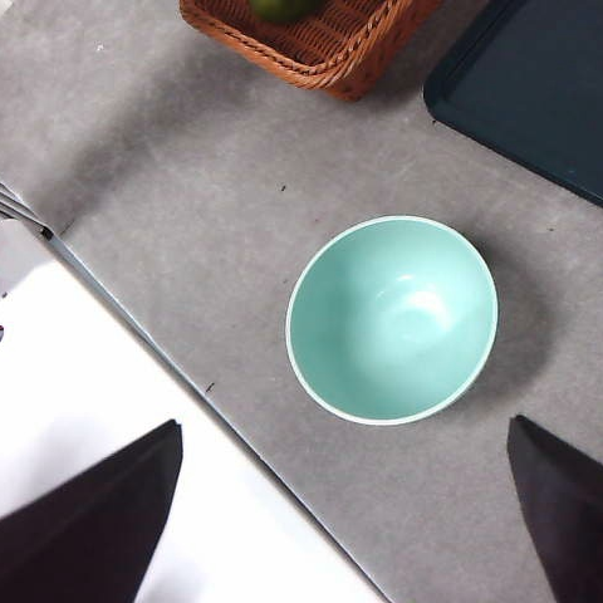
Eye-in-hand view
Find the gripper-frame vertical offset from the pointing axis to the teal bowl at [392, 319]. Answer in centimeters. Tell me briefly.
Shift 7.1 cm down.
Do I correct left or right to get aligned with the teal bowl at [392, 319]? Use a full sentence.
In this image, the teal bowl at [392, 319] sits on the gripper's right.
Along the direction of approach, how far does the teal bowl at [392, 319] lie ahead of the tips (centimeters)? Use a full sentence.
Projected onto the approach axis, the distance from the fingertips to the teal bowl at [392, 319] comes to 22.9 cm.
